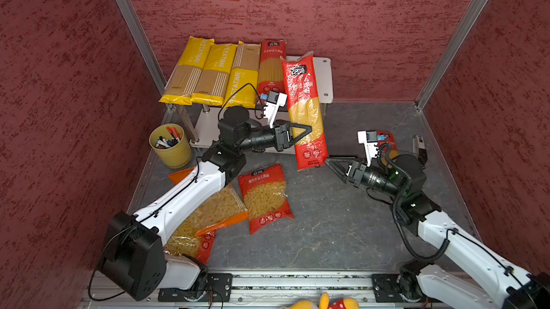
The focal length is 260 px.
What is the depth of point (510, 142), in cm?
78.3
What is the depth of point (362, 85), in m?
1.193
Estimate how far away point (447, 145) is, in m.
1.090
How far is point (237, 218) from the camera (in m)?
0.869
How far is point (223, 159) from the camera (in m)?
0.587
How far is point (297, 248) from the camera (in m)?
0.823
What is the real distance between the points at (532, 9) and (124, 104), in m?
1.277
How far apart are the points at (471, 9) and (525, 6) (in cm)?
17.9
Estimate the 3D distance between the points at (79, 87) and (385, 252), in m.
1.017
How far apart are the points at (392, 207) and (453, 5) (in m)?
0.763
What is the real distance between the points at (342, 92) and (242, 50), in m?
0.557
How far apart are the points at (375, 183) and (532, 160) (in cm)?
45.9
